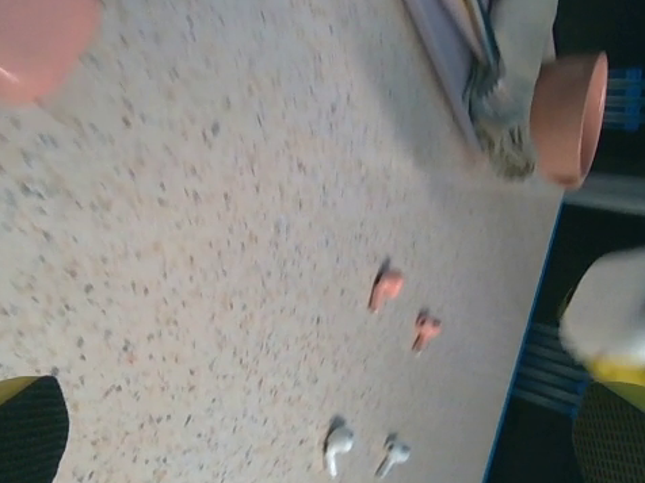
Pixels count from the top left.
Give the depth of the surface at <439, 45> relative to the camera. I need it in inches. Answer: 14.2 inches
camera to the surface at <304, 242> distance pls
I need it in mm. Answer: 276 millimeters
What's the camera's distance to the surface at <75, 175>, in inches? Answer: 6.4 inches
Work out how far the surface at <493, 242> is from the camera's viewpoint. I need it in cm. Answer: 57.2 centimeters
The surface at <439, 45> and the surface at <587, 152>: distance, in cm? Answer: 26.3 centimeters
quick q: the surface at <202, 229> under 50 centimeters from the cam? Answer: yes
